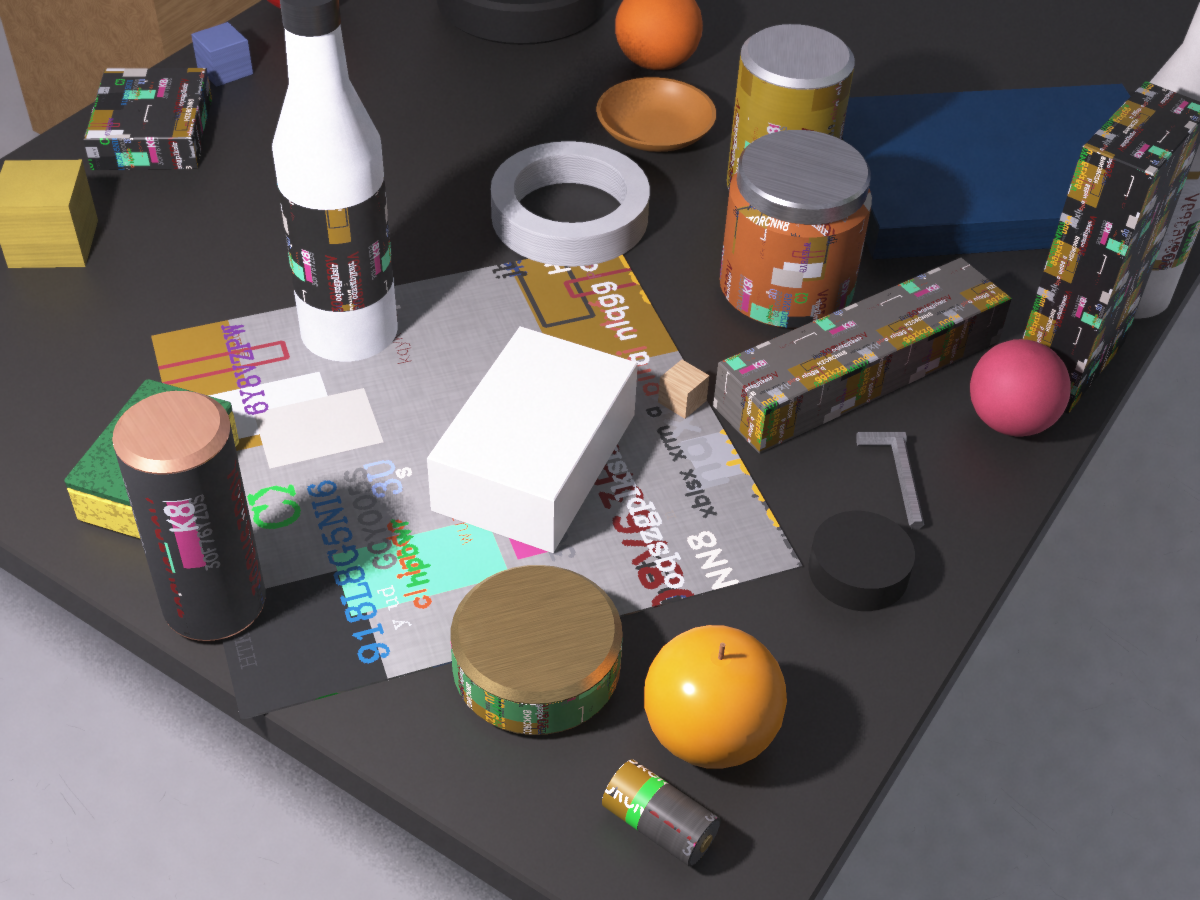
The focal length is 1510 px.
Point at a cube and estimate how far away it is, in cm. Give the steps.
Position in the image: (683, 389)
Opposite edges: (662, 376), (704, 401)
Size in the image = √((704 − 662)² + (401 − 376)²) = 49 px
Real size ≈ 3.0 cm
Distance = focal length × real size ÷ size in the image = 1510 × 3.0 ÷ 49 = 92.4 cm
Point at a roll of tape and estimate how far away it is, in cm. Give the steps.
Position in the image: (570, 236)
Opposite edges: (491, 203), (648, 203)
Size in the image = 648 − 491 = 157 px
Real size ≈ 10.4 cm
Distance = focal length × real size ÷ size in the image = 1510 × 10.4 ÷ 157 = 100.0 cm
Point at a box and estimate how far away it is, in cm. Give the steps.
Position in the image: (149, 119)
Opposite edges: (90, 119), (207, 119)
Size in the image = 207 − 90 = 117 px
Real size ≈ 7.9 cm
Distance = focal length × real size ÷ size in the image = 1510 × 7.9 ÷ 117 = 102.0 cm
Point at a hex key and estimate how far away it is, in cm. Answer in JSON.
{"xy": [902, 470], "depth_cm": 86.4}
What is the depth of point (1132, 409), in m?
1.892
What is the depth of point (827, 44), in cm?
98.5
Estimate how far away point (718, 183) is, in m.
1.061
